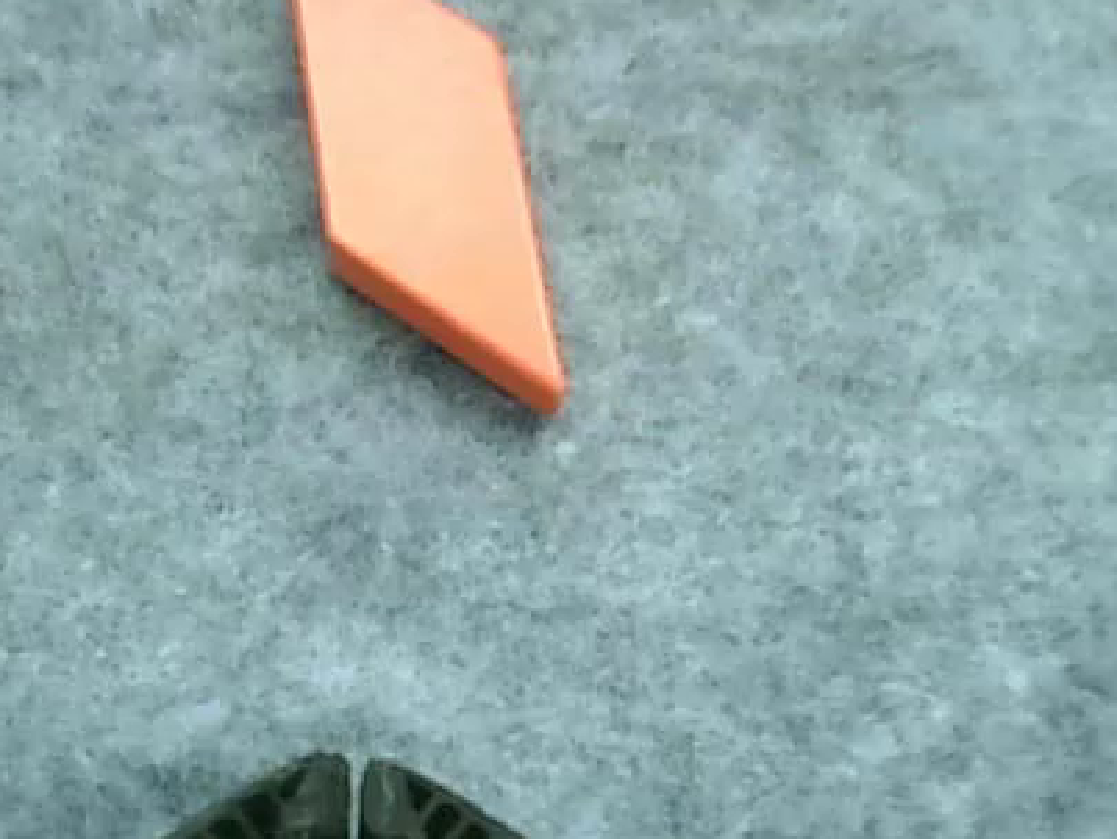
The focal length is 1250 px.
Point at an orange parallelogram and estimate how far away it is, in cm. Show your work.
Pixel: (420, 151)
Endpoints: (318, 183), (520, 145)
Size in the image = √((520 − 318)² + (183 − 145)²) = 206 px
True size ≈ 2.6 cm
Depth = focal length × true size / size in the image = 1250 × 2.6 / 206 = 15.8 cm
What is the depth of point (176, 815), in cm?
14.3
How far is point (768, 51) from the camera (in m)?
0.169
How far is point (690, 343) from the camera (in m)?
0.157
